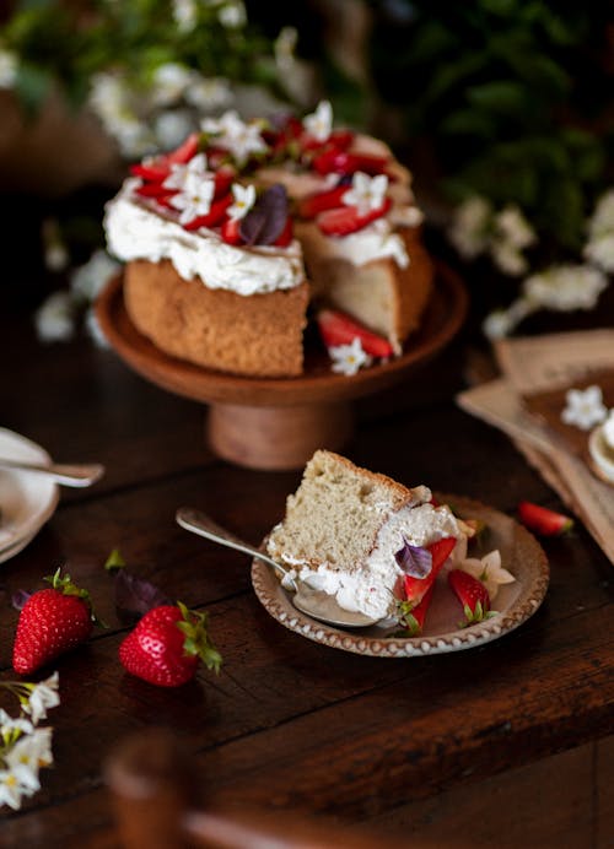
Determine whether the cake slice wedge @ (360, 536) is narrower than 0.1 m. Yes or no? yes
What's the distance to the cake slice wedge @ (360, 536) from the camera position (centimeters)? 96 cm
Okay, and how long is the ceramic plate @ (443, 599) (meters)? 0.15 m
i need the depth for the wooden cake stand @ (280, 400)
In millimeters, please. 1098 mm
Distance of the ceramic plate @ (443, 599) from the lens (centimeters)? 98 cm
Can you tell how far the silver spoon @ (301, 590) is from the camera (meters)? 0.98 m
